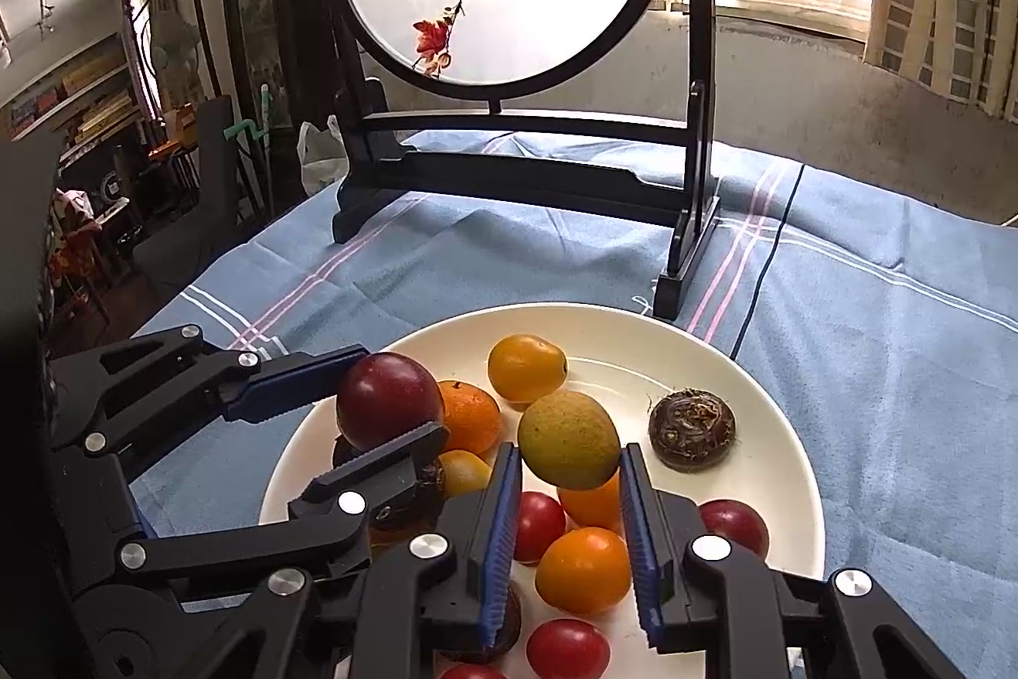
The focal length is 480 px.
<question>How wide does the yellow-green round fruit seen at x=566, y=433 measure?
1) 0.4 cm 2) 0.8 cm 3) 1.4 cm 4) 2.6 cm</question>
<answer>4)</answer>
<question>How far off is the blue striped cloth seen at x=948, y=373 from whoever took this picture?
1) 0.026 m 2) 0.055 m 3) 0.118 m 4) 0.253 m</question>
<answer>4)</answer>
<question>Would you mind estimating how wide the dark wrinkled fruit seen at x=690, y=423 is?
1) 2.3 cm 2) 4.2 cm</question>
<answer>2)</answer>
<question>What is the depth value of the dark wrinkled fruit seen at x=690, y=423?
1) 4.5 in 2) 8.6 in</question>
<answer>2)</answer>
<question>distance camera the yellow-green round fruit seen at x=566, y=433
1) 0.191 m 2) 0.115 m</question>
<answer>2)</answer>
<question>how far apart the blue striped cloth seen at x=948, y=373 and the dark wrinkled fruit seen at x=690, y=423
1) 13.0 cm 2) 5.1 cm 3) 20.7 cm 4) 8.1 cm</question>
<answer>3)</answer>
